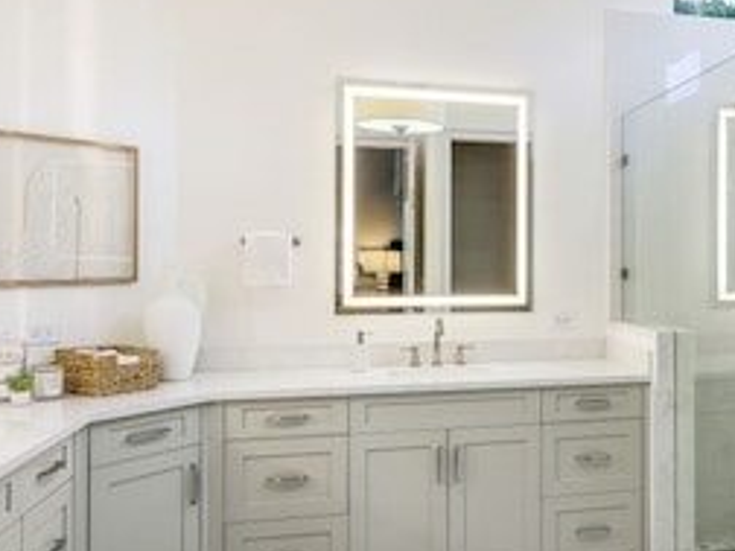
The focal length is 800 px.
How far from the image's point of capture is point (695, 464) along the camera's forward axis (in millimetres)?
3136

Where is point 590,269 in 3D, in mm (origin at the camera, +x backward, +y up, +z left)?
(-3695, 28, -1090)

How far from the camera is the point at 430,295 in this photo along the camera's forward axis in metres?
3.70

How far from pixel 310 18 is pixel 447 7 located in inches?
24.1

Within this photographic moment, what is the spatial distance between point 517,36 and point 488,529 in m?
2.21

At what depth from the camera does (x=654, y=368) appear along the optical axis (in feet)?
10.3

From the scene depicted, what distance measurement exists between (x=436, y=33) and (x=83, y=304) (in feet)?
6.06

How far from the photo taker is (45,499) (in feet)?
8.34

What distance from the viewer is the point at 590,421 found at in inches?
127

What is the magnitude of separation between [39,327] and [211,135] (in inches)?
39.8

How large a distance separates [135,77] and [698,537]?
2970 mm

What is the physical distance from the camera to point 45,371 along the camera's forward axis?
3.11 metres

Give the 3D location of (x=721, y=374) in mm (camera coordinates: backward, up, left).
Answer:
(-3073, -417, -1477)

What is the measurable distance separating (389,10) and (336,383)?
169 centimetres

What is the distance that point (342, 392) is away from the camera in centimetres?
314

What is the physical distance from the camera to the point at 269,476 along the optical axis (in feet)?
10.4

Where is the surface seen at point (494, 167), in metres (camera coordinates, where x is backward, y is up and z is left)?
(-3.67, 0.51, -0.62)

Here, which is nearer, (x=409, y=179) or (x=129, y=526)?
(x=129, y=526)

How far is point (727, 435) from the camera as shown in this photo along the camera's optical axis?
3091 millimetres

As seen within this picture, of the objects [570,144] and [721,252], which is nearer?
[721,252]
